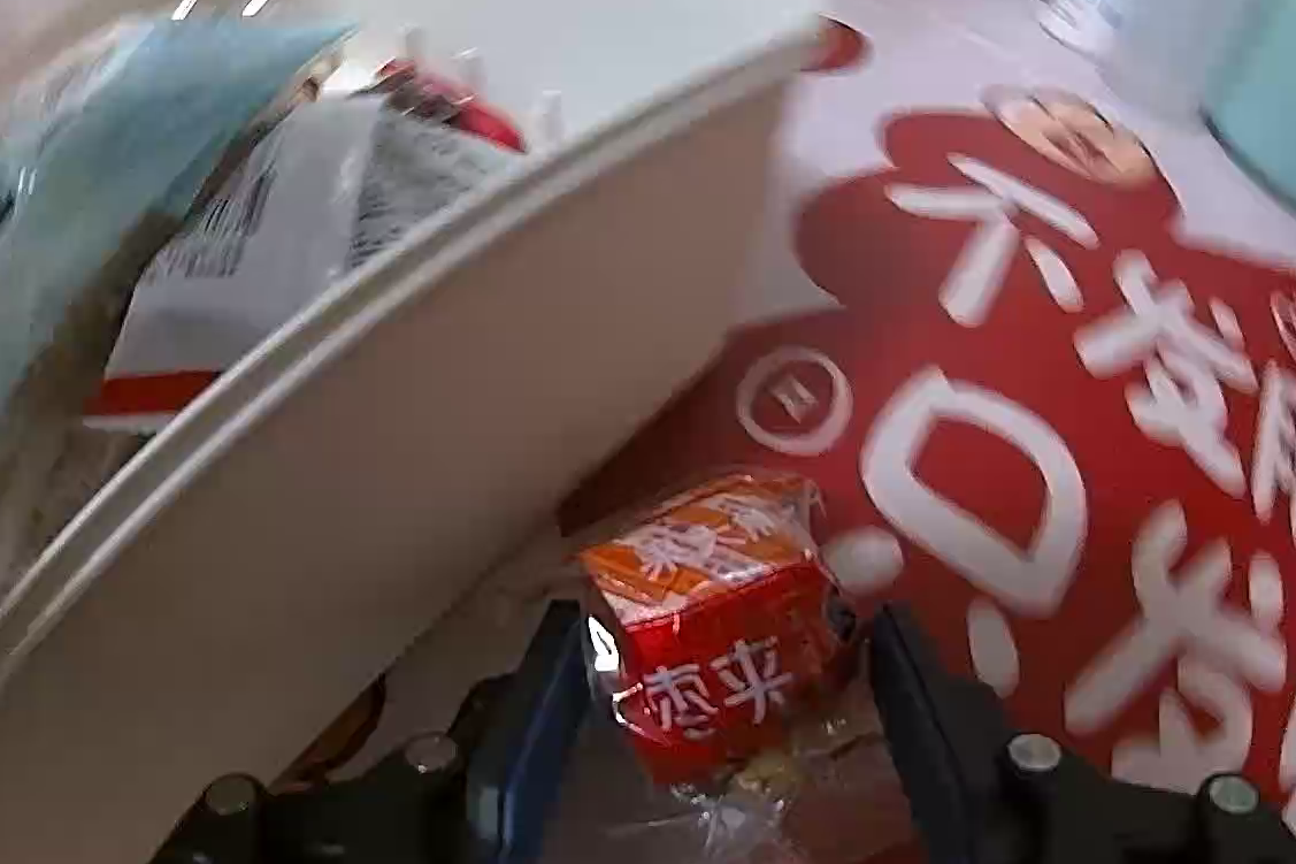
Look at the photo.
### The small red snack near (716, 589) and the teal canister: which of them is farther from the lens?
teal canister

